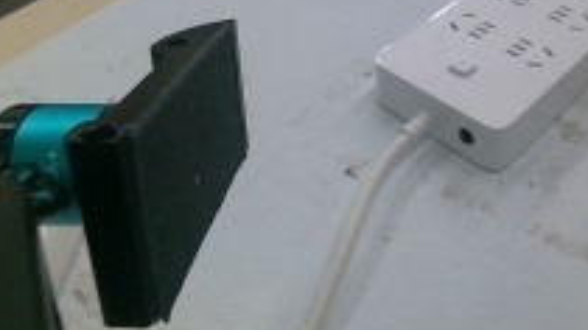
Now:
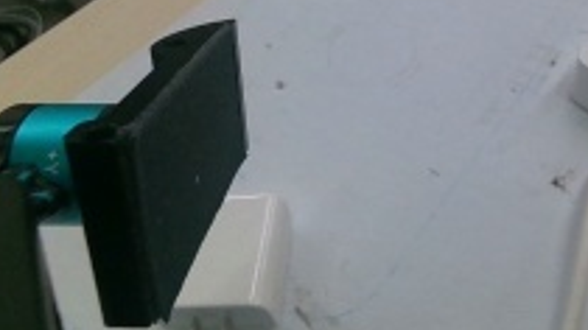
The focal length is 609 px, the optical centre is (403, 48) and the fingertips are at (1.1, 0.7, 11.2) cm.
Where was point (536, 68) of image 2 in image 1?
[352, 79]
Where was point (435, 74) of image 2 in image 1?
[259, 86]
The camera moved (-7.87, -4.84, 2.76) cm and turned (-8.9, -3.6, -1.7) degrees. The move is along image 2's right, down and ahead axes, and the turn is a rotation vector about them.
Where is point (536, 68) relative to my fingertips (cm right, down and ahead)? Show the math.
Match in image 1: (352, 79)
Lens distortion: small
Corrected for the turn = (352, 79) rotated by (8.9, 3.6, 1.7) degrees = (391, -17)
Parallax in x = 391 - 536 = -145 px
Pixels from centre = 391 - 403 = -12 px
Depth = (focal length * move right - pixels from centre * move ahead) / parallax = (609 * (-7.87) - (-12) * 2.76) / (-145) = (-4792.83 - (-33.12)) / (-145) = -4759.71 / (-145) = 32.8 cm
Right of the camera = (x - centre x) * depth / focal length = (536 - 403) * 32.8 / 609 = 7.2 cm
Down from the camera = (y - centre y) * depth / focal length = (68 - 48) * 32.8 / 609 = 1.1 cm
From the fingertips = (right, down, depth) - fingertips = (7.2, 1.1, 32.8) - (1.1, 0.7, 11.2) = (6.1, 0.4, 21.6) cm
Between the fingers? no
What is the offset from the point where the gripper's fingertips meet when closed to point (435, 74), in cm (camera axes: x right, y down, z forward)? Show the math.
Match in image 1: (259, 86)
Lens distortion: small
Corrected for the turn = (259, 86) rotated by (8.9, 3.6, 1.7) degrees = (299, -12)
Parallax in x = 299 - 435 = -136 px
Pixels from centre = 299 - 403 = -104 px
Depth = (focal length * move right - pixels from centre * move ahead) / parallax = (609 * (-7.87) - (-104) * 2.76) / (-136) = (-4792.83 - (-287.04)) / (-136) = -4505.79 / (-136) = 33.1 cm
Right of the camera = (x - centre x) * depth / focal length = (435 - 403) * 33.1 / 609 = 1.7 cm
Down from the camera = (y - centre y) * depth / focal length = (74 - 48) * 33.1 / 609 = 1.4 cm
From the fingertips = (right, down, depth) - fingertips = (1.7, 1.4, 33.1) - (1.1, 0.7, 11.2) = (0.6, 0.7, 21.9) cm
Between the fingers? no
